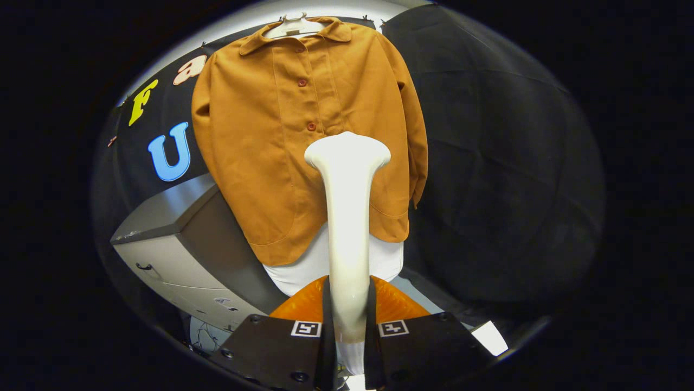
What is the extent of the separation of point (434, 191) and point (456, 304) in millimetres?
693

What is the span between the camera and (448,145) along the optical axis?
57.0 cm

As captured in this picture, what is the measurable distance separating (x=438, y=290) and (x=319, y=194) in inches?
36.28

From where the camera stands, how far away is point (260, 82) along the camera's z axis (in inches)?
8.41

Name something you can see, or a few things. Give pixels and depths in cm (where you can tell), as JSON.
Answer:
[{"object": "garment steamer", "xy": [347, 217], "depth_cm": 12.9}, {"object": "grey cabinet", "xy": [179, 244]}, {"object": "shirt", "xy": [260, 135], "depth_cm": 26.1}, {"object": "hanger", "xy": [295, 26]}]

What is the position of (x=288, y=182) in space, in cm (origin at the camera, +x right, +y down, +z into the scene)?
(-11.1, -4.1, 30.4)

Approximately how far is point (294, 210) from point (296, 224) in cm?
3.3

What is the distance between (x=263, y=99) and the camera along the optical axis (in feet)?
0.765

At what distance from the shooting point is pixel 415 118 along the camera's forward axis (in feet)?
1.062

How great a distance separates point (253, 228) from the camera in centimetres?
30.1

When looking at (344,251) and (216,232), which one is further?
(216,232)

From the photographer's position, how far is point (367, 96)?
0.276 m

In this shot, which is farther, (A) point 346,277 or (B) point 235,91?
(B) point 235,91

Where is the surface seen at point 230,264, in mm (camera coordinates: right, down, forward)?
(-220, 129, 253)

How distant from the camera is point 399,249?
444 millimetres

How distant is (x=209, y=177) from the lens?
31.8 centimetres

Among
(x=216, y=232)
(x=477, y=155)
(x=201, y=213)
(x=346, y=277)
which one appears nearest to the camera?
(x=346, y=277)

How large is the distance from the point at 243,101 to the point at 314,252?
15.09 inches
